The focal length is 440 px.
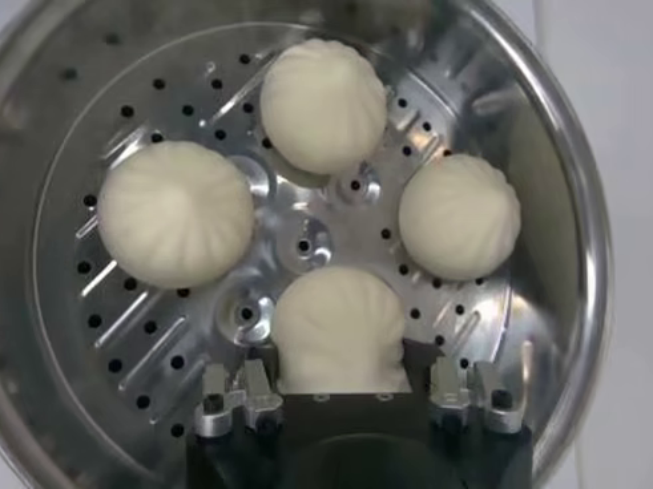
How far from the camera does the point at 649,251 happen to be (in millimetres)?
416

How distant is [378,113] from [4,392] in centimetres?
20.7

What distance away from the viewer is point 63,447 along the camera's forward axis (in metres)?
0.167

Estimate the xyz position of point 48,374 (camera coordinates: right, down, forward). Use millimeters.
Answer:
(-127, 59, 196)

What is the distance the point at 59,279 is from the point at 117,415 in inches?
2.90

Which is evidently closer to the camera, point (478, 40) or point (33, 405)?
point (33, 405)

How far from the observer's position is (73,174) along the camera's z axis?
23.0 cm

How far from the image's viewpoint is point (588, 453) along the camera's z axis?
1.443ft

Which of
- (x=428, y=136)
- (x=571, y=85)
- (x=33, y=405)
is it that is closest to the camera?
(x=33, y=405)

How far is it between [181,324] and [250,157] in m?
0.102

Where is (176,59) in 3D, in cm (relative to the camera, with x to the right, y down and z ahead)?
(-8.9, -11.0, 26.0)

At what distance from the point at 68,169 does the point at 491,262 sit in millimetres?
232

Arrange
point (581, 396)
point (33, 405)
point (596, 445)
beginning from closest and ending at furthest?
point (33, 405)
point (581, 396)
point (596, 445)

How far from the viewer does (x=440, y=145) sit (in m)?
0.281

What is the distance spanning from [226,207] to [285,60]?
9.1cm

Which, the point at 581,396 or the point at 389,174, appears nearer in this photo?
the point at 581,396

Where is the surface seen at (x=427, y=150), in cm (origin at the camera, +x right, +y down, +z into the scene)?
(6.4, -5.9, 27.8)

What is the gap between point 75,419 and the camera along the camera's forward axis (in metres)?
0.197

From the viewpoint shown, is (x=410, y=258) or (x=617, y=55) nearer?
(x=410, y=258)

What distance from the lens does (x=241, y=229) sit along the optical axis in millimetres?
214

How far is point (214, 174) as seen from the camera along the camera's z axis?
0.686ft

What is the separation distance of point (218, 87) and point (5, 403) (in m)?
0.197

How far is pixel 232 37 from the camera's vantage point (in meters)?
0.272
